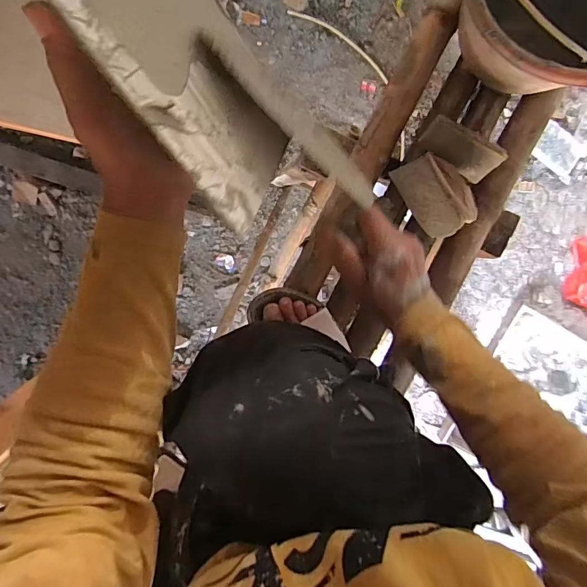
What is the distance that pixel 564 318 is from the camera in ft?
8.035

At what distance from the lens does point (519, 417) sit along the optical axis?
35.6 centimetres

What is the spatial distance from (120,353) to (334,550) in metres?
0.177

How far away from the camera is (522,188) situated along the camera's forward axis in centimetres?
232.5

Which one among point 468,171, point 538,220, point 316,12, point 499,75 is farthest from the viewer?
point 538,220

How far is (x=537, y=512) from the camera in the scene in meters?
0.336

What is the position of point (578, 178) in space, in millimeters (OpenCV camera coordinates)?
(1635, -668, 2253)

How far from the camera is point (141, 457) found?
30.0 cm

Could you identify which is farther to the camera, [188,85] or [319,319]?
[319,319]

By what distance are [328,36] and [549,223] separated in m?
1.627

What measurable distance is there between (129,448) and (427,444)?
0.915ft

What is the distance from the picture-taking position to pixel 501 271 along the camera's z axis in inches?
94.12

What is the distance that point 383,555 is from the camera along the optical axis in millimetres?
261

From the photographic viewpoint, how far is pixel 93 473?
0.280m

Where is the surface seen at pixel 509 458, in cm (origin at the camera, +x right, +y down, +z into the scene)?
(17.4, 12.8, 35.5)

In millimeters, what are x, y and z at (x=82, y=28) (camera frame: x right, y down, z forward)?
(-88, -111, 165)

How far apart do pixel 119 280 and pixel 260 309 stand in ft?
1.229

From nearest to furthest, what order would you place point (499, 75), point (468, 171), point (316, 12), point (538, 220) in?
point (499, 75) < point (468, 171) < point (316, 12) < point (538, 220)

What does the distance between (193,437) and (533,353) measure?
249.5 centimetres

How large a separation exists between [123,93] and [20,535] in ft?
0.812

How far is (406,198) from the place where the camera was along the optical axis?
1.989 ft

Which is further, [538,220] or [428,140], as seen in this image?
[538,220]
